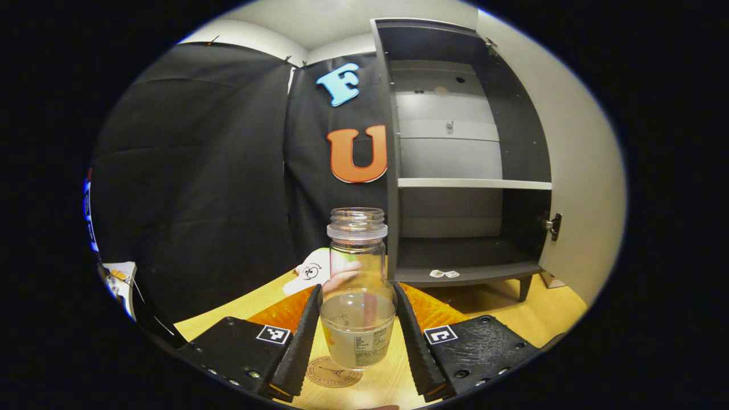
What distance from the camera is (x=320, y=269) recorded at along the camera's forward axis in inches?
19.17

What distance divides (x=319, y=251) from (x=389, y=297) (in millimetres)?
493

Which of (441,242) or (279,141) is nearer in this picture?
(441,242)

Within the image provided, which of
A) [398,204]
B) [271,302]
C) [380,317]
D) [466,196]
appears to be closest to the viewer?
[380,317]

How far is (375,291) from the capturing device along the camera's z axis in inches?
4.19

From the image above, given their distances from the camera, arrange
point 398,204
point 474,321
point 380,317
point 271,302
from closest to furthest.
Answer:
point 474,321, point 380,317, point 398,204, point 271,302

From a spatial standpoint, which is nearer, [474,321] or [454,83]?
[474,321]

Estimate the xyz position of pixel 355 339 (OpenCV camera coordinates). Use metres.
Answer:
(-0.005, 0.104, 0.095)

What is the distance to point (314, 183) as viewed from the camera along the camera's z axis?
2.831 feet

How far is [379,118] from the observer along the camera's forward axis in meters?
0.75

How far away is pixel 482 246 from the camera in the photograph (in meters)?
0.43

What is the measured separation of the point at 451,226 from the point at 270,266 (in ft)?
2.81

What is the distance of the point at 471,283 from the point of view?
27.4cm

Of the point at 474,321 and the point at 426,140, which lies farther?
the point at 426,140

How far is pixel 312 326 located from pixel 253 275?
86.6 centimetres

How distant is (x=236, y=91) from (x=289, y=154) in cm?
52.8

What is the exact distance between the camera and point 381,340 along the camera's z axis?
10.2cm

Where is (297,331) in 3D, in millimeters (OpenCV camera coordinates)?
(-35, 76, 72)

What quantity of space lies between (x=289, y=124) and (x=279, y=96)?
0.759 ft

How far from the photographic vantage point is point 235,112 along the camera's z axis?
60.6 cm

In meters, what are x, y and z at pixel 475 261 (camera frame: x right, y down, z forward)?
(0.263, 0.144, 0.348)

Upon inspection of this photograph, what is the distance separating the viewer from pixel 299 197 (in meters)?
0.89

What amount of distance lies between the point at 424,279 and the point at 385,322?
24.2 cm
